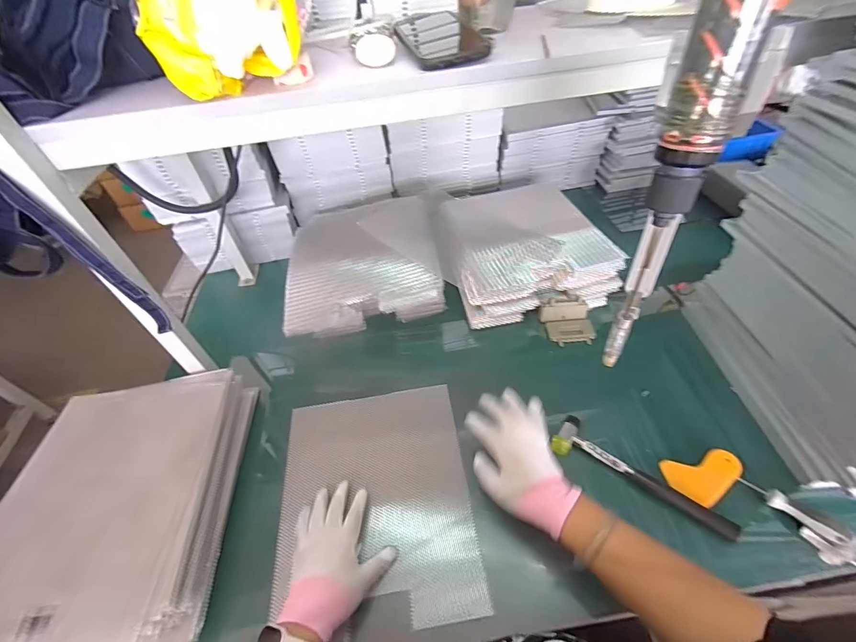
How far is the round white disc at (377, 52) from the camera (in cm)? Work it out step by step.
Endpoints: (353, 50), (396, 50)
Actual size ≈ 5.0 cm
Apparent size = 396 - 353 = 43 px
Focal length ≈ 380 px
Depth = focal length · actual size / apparent size = 380 · 5.0 / 43 = 44.2 cm
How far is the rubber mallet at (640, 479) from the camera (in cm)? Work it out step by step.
Endpoints: (560, 426), (733, 541)
Actual size ≈ 29.8 cm
Apparent size = √((733 - 560)² + (541 - 426)²) = 208 px
Depth = focal length · actual size / apparent size = 380 · 29.8 / 208 = 54.4 cm
